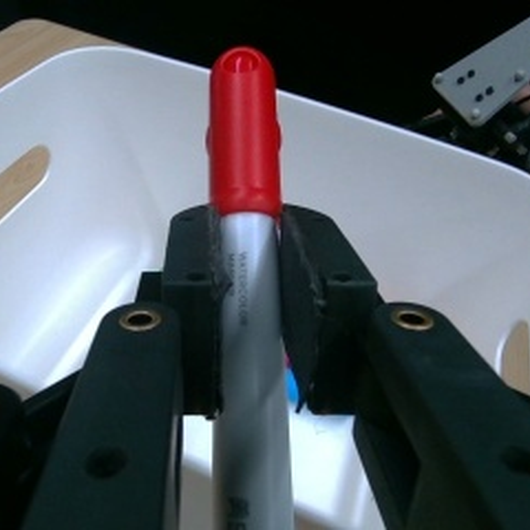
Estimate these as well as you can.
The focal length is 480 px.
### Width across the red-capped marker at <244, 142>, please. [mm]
19 mm.

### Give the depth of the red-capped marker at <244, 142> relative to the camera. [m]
0.122 m.

